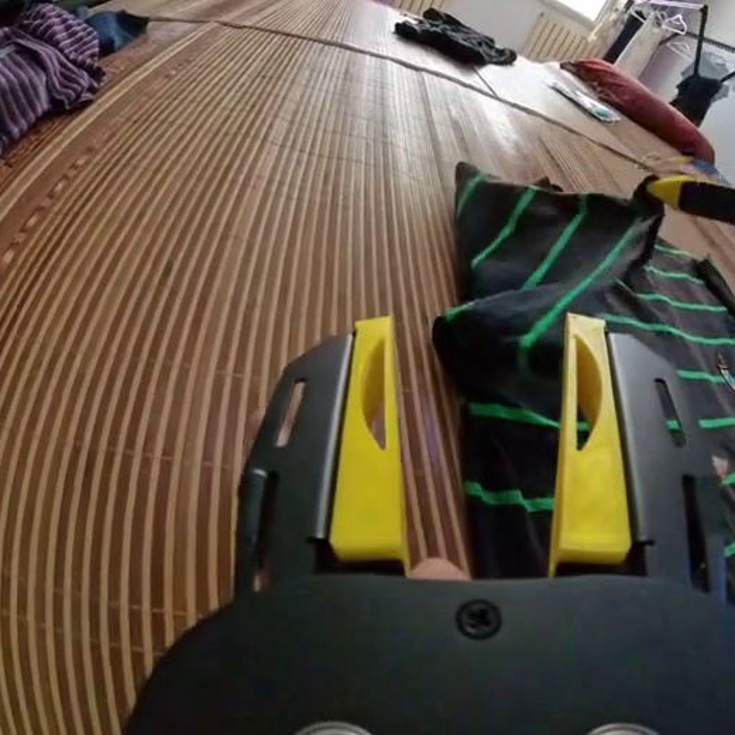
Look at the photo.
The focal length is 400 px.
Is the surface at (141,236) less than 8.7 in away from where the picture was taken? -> No.
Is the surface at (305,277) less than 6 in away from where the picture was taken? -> No.
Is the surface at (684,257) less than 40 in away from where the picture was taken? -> Yes.
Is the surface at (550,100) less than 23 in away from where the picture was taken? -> No.
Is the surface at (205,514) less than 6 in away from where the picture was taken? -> No.
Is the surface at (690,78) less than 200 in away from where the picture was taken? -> Yes.
